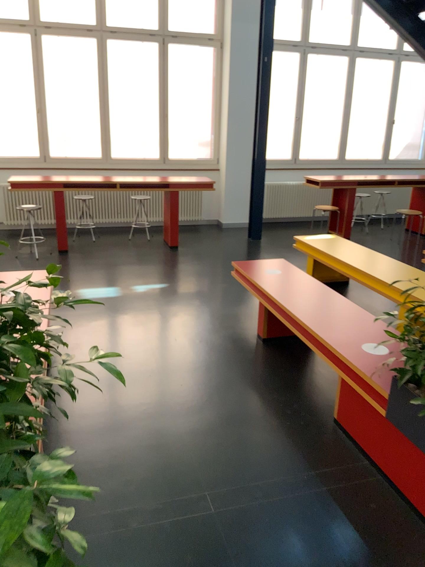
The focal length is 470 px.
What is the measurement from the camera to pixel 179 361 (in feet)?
10.8

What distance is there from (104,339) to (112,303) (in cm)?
63

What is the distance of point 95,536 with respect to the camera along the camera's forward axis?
188 centimetres

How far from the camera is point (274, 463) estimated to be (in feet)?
7.72

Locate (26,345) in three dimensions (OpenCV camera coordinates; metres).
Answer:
(-0.44, 0.16, 1.14)

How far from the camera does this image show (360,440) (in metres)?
2.43

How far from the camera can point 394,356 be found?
6.79 feet

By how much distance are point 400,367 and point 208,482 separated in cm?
101

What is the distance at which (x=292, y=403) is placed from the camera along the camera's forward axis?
2855 mm

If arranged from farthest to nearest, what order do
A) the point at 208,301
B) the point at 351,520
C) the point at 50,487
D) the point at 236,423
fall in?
the point at 208,301
the point at 236,423
the point at 351,520
the point at 50,487

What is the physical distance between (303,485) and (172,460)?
633 mm

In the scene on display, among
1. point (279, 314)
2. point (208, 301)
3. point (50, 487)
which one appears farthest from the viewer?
point (208, 301)

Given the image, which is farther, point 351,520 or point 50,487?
point 351,520

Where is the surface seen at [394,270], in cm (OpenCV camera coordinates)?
(152, -6, 396)

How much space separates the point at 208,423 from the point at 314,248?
8.58ft

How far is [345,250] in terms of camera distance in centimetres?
470

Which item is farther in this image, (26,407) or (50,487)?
(26,407)

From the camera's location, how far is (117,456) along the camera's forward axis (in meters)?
2.34

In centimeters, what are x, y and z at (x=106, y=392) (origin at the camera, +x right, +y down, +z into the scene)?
(-64, 70, 289)

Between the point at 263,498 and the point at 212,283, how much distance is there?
9.57 feet

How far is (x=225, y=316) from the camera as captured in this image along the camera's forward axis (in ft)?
13.4

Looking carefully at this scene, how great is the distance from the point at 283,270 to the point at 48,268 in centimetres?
262

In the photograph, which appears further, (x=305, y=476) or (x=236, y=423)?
(x=236, y=423)
